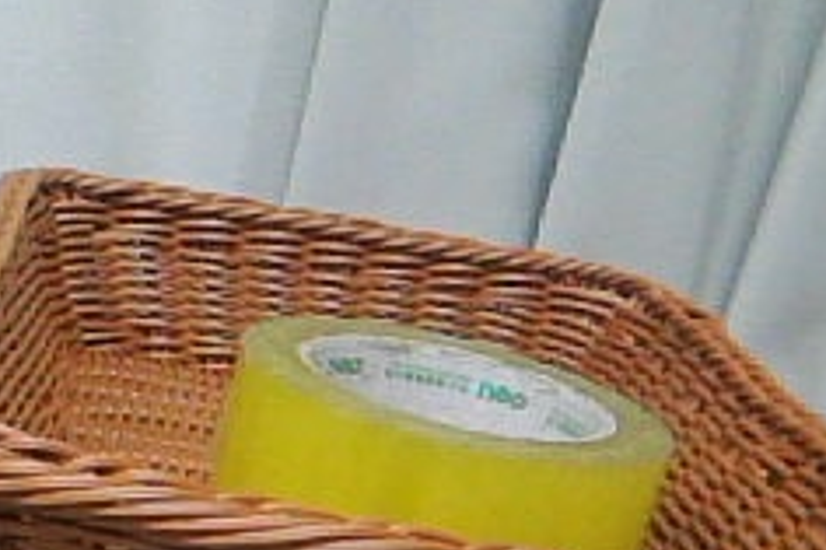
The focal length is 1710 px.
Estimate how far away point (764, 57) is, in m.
0.748
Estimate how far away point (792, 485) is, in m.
0.451
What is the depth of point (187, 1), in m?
0.738
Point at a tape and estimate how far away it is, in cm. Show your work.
Pixel: (386, 422)
Edge pixels: (234, 391), (663, 477)
Size in pixels = √((663 − 234)² + (477 − 391)²) = 438 px
Real size ≈ 10.3 cm
Depth = focal length × real size ÷ size in pixels = 1710 × 10.3 ÷ 438 = 40.2 cm
